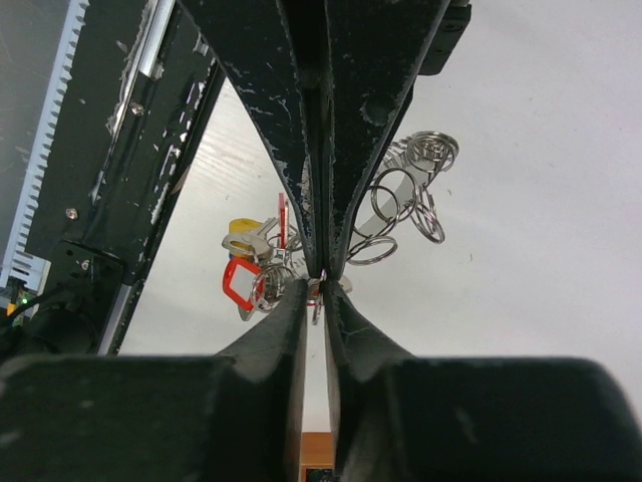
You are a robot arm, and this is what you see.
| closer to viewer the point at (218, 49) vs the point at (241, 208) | The point at (218, 49) |
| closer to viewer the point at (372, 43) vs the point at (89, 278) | The point at (372, 43) |
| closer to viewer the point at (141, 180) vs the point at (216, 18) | The point at (216, 18) |
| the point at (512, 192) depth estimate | 16 inches |
